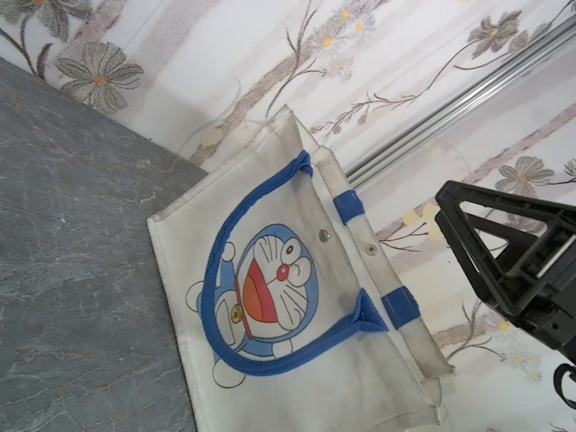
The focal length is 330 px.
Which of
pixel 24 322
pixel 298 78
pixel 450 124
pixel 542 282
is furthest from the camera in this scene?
pixel 450 124

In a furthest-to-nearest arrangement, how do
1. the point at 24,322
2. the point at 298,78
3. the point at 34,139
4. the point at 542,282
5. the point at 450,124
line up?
the point at 450,124
the point at 298,78
the point at 34,139
the point at 24,322
the point at 542,282

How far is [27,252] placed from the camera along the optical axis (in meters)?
0.294

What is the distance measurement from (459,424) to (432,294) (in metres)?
0.239

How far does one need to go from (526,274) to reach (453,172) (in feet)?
2.089

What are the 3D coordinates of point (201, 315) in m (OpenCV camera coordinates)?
(-0.090, 0.097, 0.342)

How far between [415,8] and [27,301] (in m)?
0.643

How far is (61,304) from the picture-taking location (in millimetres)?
298

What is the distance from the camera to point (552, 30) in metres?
0.675

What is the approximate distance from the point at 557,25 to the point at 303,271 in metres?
0.761

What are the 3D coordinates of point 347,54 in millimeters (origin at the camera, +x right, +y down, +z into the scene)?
(104, -264, 576)

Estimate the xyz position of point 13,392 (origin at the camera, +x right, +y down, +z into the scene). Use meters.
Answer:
(-0.201, 0.121, 0.239)

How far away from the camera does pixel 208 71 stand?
1.687ft

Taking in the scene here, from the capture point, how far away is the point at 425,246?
73.6 centimetres

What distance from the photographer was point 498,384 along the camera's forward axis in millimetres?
635

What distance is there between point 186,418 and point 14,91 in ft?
1.270

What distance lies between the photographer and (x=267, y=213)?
13.46 inches

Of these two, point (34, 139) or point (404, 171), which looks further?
point (404, 171)

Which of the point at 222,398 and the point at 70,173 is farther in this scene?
the point at 70,173

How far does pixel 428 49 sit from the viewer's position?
0.621 m

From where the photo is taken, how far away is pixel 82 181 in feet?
1.262

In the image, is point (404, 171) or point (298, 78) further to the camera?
point (404, 171)

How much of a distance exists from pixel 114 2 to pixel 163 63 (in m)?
0.091
